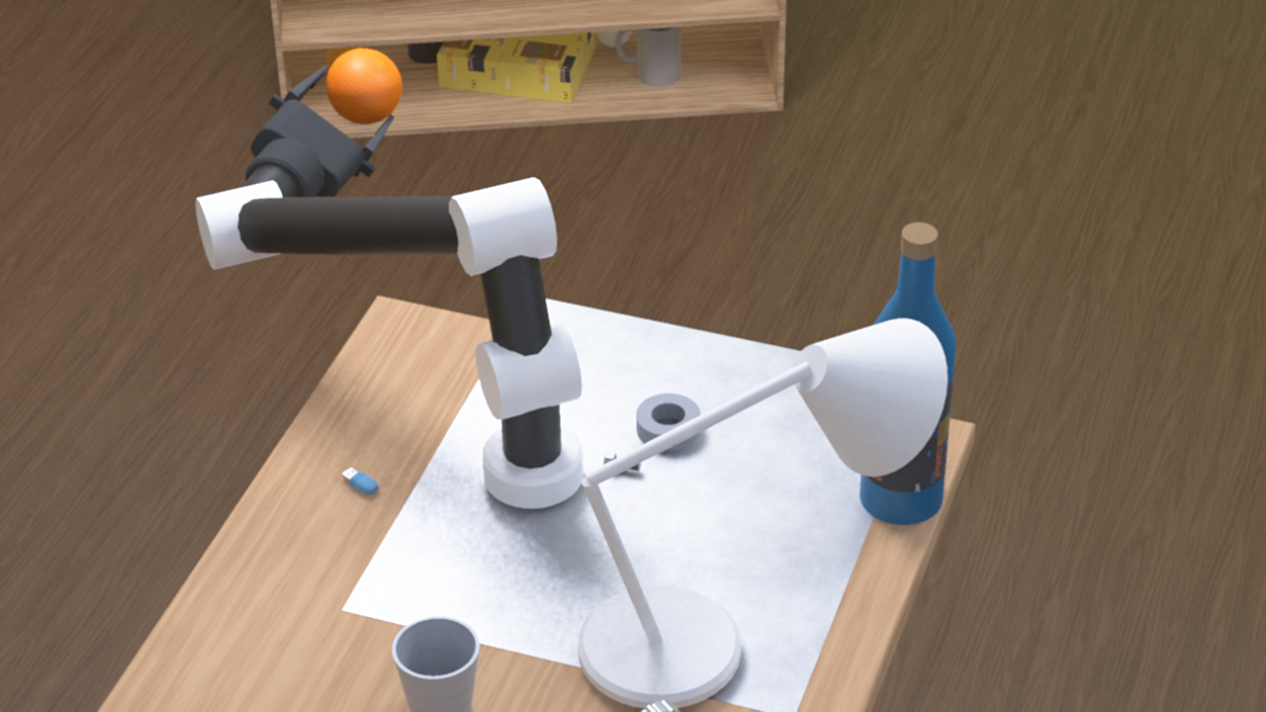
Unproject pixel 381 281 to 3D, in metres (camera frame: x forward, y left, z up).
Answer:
(4.058, 0.373, 0.111)

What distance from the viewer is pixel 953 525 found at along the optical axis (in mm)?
3639

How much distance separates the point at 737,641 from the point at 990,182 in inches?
79.56

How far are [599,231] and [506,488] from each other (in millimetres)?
1702

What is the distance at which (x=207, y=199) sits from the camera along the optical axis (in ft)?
8.595

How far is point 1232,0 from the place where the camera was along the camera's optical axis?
4.622 meters

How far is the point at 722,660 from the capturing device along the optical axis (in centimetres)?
231.3

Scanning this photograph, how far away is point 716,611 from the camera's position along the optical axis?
2.357 metres

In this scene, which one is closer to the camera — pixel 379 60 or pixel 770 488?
pixel 770 488

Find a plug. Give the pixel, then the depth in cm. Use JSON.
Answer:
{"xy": [361, 482], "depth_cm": 250.2}

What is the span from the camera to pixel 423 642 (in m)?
2.282

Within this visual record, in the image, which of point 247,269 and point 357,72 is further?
point 247,269

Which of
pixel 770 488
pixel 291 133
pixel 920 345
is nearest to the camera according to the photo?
pixel 920 345

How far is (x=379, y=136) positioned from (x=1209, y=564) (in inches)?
53.93

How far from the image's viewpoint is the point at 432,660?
2.294m

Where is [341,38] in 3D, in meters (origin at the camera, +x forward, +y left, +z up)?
(4.237, 0.451, 0.492)

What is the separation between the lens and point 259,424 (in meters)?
3.812

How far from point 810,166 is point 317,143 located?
5.401 feet
